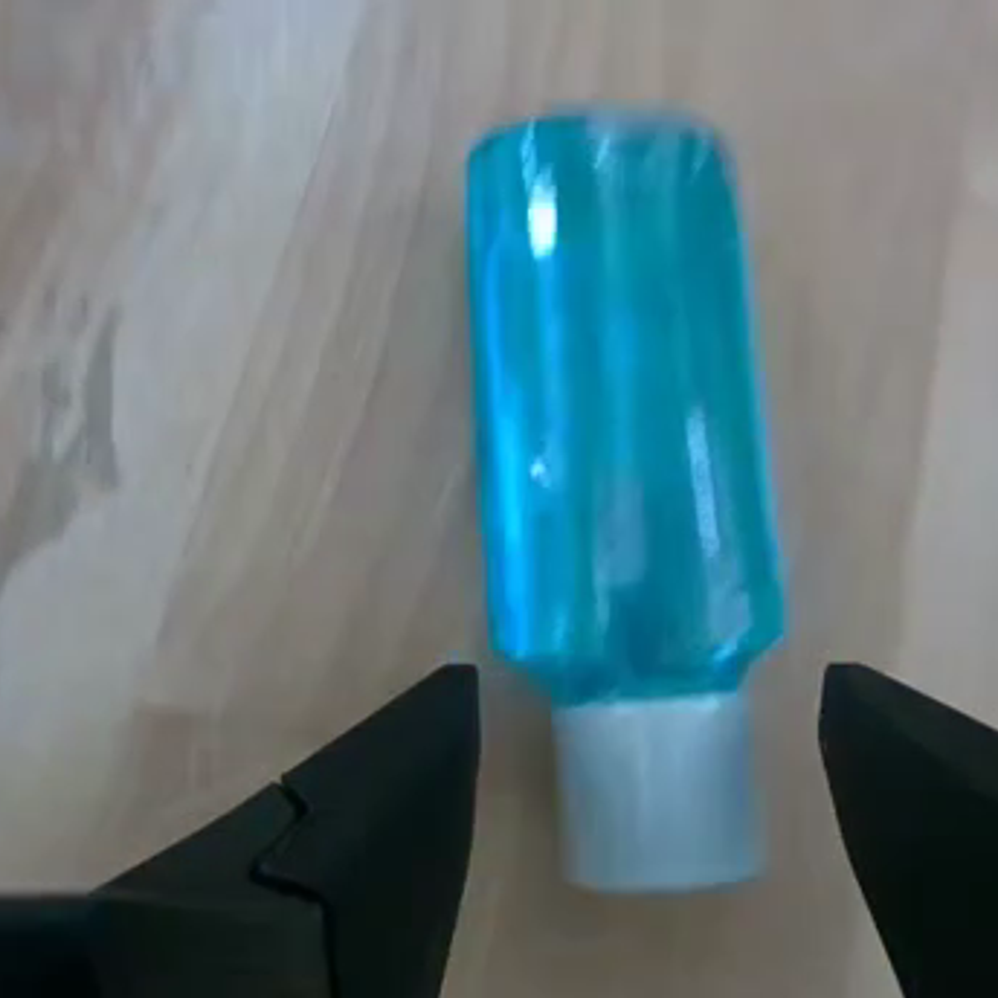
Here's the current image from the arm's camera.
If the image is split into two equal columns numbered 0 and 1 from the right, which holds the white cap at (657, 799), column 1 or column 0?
Column 0.

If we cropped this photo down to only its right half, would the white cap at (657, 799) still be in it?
Yes.

